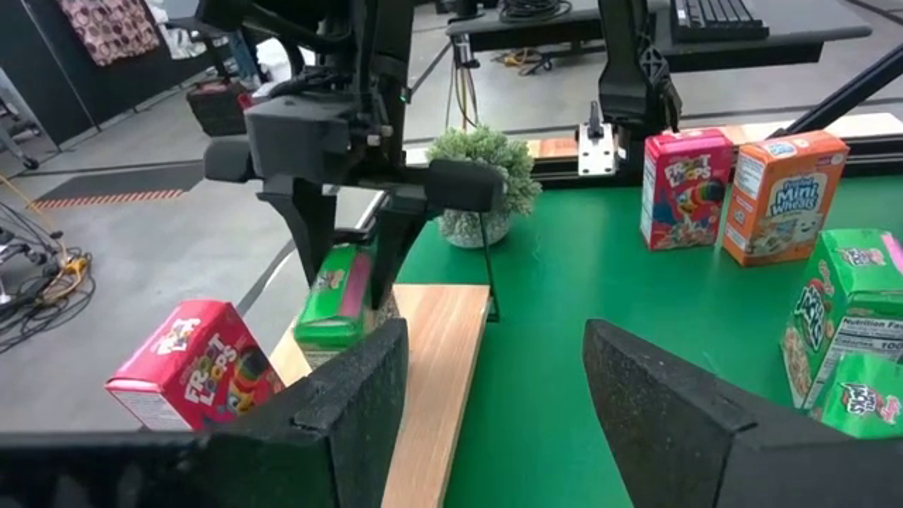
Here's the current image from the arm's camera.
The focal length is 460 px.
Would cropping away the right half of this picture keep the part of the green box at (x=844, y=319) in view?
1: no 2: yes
1: no
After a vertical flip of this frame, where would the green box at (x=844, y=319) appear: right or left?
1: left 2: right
2: right
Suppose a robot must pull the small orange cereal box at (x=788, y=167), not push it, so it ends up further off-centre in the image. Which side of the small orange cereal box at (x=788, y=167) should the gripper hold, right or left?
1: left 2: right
2: right
